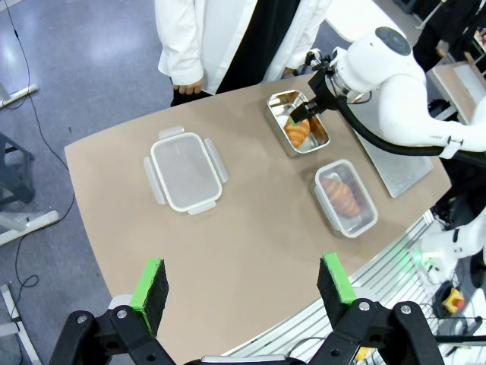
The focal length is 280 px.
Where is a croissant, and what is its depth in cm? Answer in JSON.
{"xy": [339, 194], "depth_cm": 68.3}
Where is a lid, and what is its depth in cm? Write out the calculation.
Position in the image: (191, 185)
Edges: (160, 181), (210, 161)
Apparent span = sqrt((210 - 160)**2 + (181 - 161)**2) = 54 px
True span ~ 12.9 cm
Depth = focal length * true span / apparent span = 280 * 12.9 / 54 = 66.9 cm
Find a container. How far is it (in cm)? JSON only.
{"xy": [342, 170], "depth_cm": 71.6}
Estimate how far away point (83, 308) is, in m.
1.178
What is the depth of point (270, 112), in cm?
70.5
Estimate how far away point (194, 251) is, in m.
0.586
